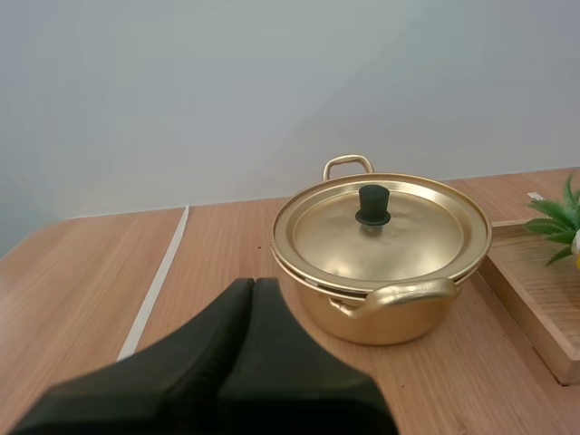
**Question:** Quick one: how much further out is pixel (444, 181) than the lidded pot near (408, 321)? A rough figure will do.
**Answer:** Just about 0.25 meters.

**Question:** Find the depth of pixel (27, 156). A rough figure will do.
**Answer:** Around 0.46 meters.

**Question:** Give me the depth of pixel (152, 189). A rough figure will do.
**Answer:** Depth: 0.49 meters.

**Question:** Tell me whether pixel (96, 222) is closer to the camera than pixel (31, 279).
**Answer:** No

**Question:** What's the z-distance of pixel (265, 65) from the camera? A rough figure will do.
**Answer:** I'd estimate 0.41 meters.

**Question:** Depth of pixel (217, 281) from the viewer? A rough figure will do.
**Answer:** 0.36 meters, roughly.

